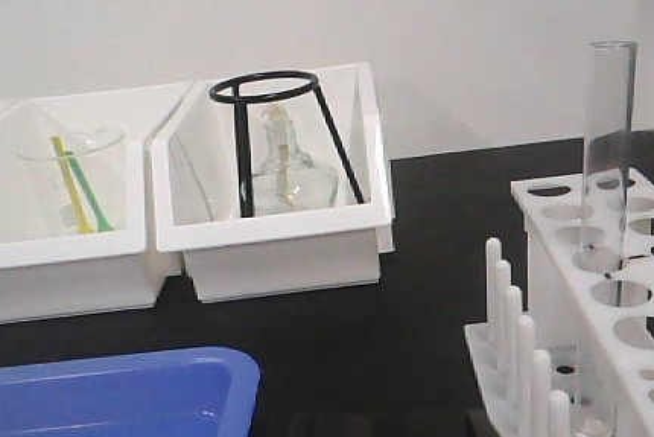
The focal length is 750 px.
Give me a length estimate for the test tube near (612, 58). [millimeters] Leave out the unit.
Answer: 92
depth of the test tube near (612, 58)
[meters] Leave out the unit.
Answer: 0.279
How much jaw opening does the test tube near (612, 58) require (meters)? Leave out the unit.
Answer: 0.016
